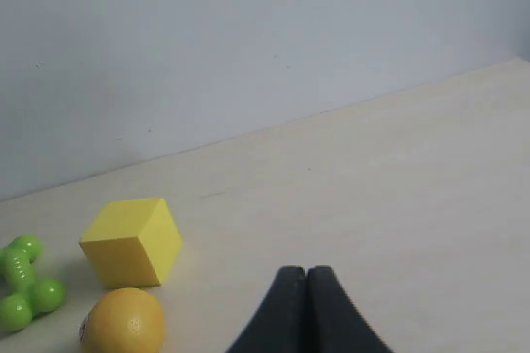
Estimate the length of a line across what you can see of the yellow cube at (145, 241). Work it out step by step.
Physical size: about 9.0 cm
Edge pixels: (82, 249), (181, 238)
Apparent size = sqrt((181 - 82)^2 + (249 - 238)^2) = 100 px
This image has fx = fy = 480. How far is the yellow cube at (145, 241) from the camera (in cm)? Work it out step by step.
Depth = focal length * physical size / apparent size = 480 * 9.0 / 100 = 43.2 cm
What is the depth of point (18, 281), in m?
0.451
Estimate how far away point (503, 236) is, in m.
0.407
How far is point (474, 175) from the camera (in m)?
0.485
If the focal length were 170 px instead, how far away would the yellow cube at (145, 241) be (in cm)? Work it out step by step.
Depth = focal length * physical size / apparent size = 170 * 9.0 / 100 = 15.3 cm
